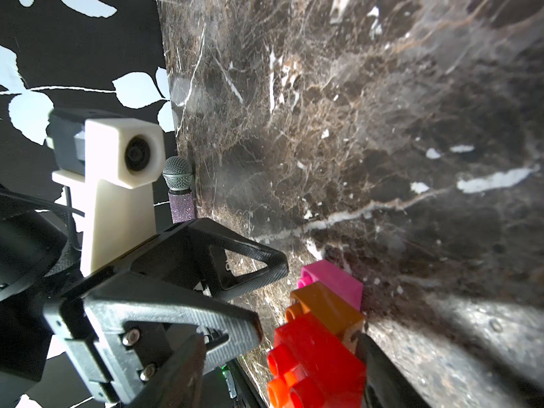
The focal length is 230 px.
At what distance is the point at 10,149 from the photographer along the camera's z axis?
17.39 inches

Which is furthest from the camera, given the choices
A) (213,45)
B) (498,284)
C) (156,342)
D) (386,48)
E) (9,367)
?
(213,45)

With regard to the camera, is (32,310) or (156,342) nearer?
(156,342)

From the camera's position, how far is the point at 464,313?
0.09m

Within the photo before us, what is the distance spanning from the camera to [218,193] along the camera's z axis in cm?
31.8

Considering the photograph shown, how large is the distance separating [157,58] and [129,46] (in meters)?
0.06

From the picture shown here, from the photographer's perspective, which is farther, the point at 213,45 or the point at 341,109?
the point at 213,45

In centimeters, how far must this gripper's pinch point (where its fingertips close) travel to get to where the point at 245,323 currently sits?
1.7

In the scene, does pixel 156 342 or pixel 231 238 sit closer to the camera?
pixel 156 342

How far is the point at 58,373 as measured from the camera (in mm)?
471

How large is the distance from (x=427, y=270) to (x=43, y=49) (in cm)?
69.4

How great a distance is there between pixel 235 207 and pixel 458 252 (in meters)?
0.22

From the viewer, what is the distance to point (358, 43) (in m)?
0.11

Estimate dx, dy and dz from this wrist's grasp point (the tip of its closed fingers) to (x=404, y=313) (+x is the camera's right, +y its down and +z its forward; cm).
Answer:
(6.0, -0.4, 1.2)

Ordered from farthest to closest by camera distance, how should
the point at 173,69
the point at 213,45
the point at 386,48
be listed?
the point at 173,69 > the point at 213,45 > the point at 386,48

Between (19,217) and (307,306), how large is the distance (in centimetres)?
18.9

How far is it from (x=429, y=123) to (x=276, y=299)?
0.583 ft

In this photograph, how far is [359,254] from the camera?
0.409 feet

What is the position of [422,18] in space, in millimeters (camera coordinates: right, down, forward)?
(57, -65, 86)

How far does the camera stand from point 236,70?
22.4 cm

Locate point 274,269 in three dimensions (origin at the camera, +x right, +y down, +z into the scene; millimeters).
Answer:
(2, 42, 156)

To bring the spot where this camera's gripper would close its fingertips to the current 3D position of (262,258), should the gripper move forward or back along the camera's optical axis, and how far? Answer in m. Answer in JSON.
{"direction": "forward", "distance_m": 0.063}

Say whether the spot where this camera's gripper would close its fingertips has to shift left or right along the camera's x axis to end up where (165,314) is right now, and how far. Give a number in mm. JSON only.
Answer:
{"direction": "left", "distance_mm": 51}

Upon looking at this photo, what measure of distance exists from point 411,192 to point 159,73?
0.63m

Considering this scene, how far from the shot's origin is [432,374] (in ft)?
0.32

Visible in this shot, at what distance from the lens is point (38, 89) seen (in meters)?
0.46

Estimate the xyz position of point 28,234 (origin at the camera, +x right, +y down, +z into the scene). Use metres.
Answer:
(-0.160, 0.019, 0.153)
